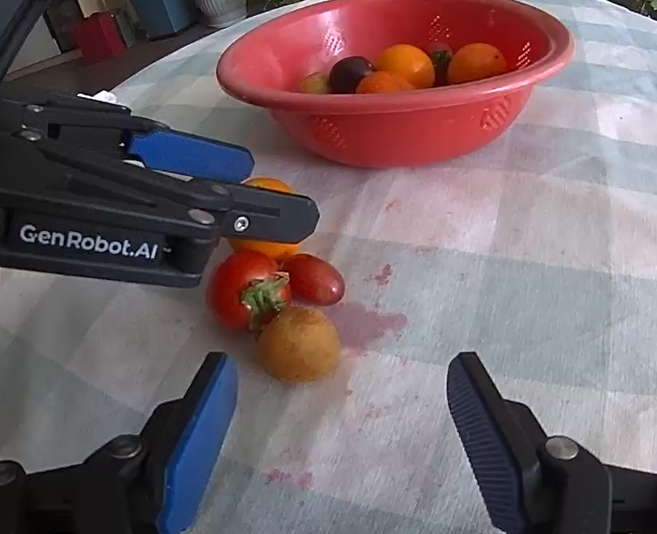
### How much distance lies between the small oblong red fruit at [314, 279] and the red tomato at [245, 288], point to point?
about 28 mm

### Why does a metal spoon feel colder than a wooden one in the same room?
Metal conducts heat away from your hand faster than wood does.

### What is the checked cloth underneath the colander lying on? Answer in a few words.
On a table.

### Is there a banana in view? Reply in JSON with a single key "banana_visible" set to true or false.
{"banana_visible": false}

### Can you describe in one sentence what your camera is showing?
Black gripper jaws with blue pads are held over a table with a pale checked cloth, where a few small fruits and tomatoes sit near a red colander holding more of them.

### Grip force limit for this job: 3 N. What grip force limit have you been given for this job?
The grip force limit for this job is 3 N.

